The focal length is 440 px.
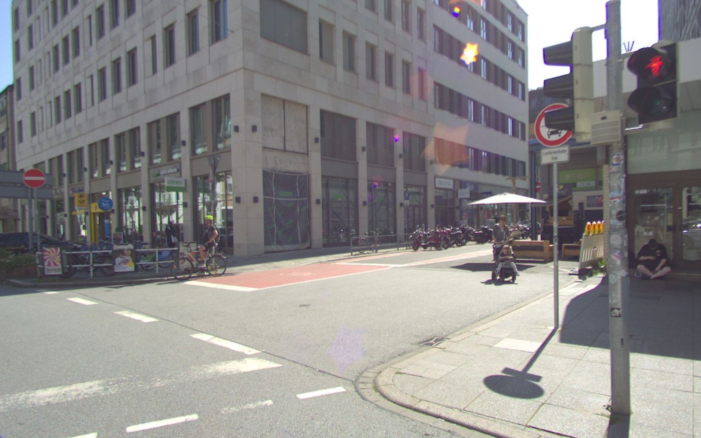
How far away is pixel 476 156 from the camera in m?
41.8

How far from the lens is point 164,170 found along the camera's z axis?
1006 inches

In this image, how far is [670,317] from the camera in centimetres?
660

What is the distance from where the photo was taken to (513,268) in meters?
11.4

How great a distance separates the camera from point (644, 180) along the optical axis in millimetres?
11286

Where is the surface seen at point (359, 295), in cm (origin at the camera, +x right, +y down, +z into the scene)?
(20, 163, 959)

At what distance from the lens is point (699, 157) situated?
34.7ft

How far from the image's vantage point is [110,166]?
30662 mm

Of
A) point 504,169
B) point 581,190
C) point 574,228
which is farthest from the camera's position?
point 504,169

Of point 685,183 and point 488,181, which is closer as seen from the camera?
point 685,183

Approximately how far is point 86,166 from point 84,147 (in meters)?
1.57

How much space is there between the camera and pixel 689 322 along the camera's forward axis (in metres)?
6.20

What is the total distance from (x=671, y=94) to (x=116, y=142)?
1308 inches

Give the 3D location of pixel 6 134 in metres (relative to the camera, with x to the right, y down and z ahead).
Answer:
(-38.04, -9.05, 48.34)

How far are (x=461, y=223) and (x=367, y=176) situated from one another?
10.3 metres

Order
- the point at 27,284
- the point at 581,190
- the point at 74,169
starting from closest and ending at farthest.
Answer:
the point at 27,284, the point at 581,190, the point at 74,169

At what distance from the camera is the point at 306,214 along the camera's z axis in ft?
77.9

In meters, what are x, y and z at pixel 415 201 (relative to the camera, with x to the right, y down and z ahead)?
(4.82, -1.22, 32.32)

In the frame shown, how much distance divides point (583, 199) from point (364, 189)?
1241cm

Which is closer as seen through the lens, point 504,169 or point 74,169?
point 74,169

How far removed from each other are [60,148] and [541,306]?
4153 cm

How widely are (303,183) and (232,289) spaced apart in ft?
42.8

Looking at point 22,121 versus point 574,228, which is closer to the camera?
point 574,228
